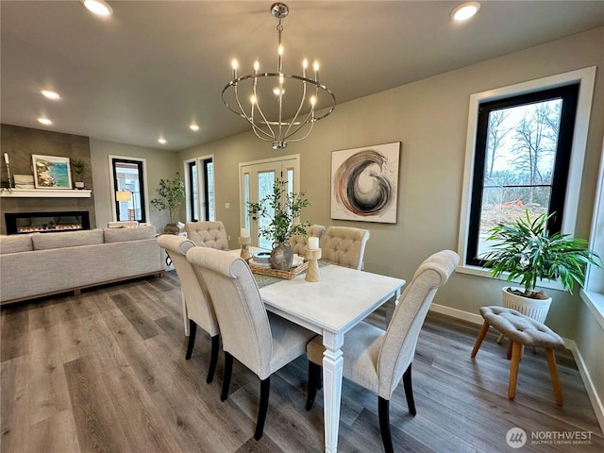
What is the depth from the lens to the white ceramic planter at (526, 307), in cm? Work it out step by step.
Edge pixels: (501, 293), (548, 311)
True size across the line of sight ≈ 40.2 cm
Size in the image = √((548 − 501)² + (311 − 293)²) = 50 px
Focal length ≈ 240 px
Depth = focal length × true size ÷ size in the image = 240 × 40.2 ÷ 50 = 193.0 cm
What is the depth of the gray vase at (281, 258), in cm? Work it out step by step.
Edge pixels: (281, 242), (281, 271)
True size across the line of sight ≈ 22.0 cm
Size in the image = 271 − 242 = 29 px
Depth = focal length × true size ÷ size in the image = 240 × 22.0 ÷ 29 = 182.1 cm
